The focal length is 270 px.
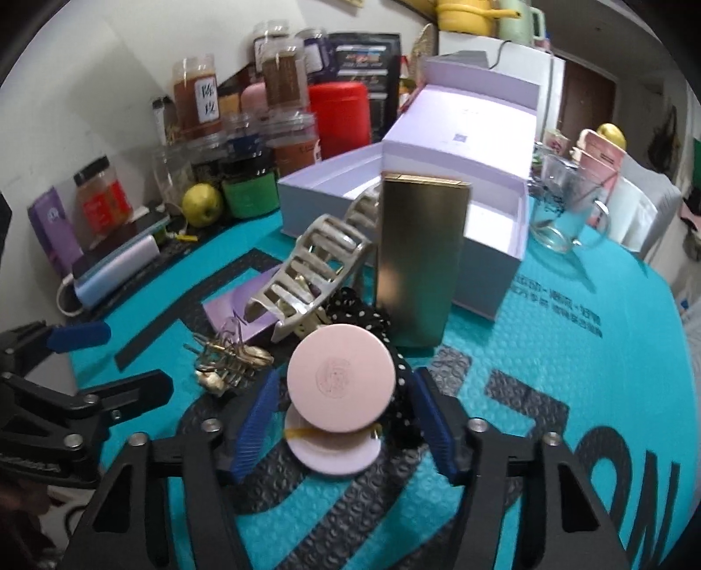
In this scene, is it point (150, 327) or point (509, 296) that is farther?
point (509, 296)

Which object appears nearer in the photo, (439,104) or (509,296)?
(509,296)

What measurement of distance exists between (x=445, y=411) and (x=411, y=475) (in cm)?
6.1

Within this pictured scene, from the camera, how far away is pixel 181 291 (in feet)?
0.700

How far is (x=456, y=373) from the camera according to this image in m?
0.156

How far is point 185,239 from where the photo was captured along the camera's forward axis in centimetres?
28.4

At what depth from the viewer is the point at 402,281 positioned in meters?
0.141

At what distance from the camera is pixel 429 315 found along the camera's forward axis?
5.93 inches

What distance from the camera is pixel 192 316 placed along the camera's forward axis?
190 millimetres

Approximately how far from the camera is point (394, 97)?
1.251ft

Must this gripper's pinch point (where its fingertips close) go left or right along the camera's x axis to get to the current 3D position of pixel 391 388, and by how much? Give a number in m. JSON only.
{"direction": "right", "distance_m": 0.019}

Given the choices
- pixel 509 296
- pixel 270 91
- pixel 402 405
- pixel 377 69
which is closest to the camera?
pixel 402 405

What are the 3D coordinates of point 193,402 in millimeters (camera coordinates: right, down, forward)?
(-95, 64, 141)

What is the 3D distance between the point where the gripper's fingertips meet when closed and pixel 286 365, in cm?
5.2

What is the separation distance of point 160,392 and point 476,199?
40.3cm

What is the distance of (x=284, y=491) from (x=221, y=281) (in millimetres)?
177

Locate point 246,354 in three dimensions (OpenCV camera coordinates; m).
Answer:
(-0.054, 0.030, 0.139)

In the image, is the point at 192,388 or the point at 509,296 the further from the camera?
the point at 509,296

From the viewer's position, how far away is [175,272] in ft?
0.779

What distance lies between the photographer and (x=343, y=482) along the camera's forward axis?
0.372 ft

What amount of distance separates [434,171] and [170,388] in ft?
1.285

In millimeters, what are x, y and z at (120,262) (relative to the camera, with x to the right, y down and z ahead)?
(-246, -40, 219)

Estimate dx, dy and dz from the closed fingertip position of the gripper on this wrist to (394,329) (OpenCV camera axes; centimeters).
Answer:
(2.8, -1.9, 2.8)

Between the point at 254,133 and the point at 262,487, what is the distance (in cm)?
39.2

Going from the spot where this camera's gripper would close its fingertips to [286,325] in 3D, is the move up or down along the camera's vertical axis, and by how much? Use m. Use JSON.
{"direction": "up", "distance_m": 0.023}

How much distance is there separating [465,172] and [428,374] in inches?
12.66

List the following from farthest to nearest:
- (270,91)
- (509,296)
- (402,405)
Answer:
(270,91) > (509,296) > (402,405)
